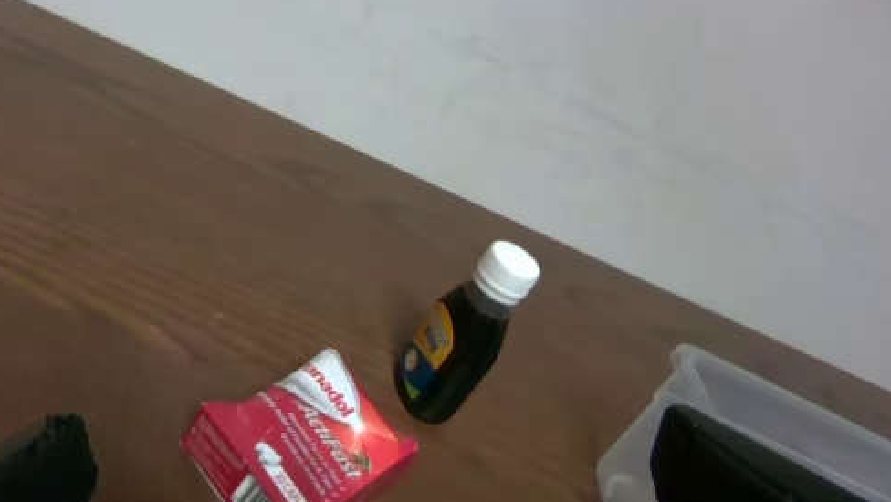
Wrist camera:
- Swinging the camera right or left: which one points it more away from the red box at pixel [302, 451]?
- Right
- A puck slides from the red box at pixel [302, 451] horizontally toward the right border of the image. Will it go over the image's central vertical line?
- Yes
